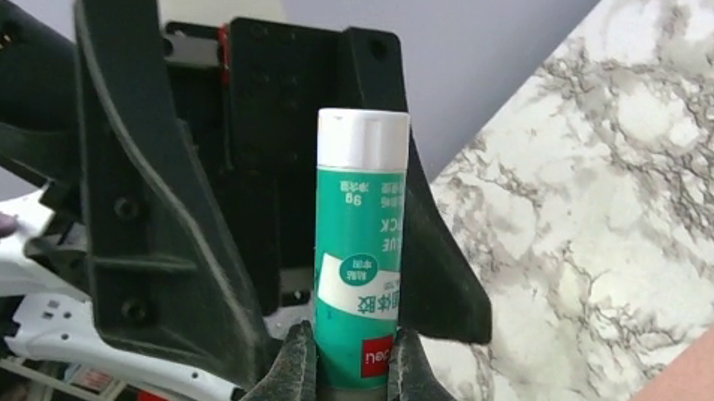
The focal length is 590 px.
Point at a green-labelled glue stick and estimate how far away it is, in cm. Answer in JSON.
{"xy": [362, 142], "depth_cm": 11.4}
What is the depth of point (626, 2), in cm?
64.1
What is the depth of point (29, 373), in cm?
242.3
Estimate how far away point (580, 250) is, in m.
0.513
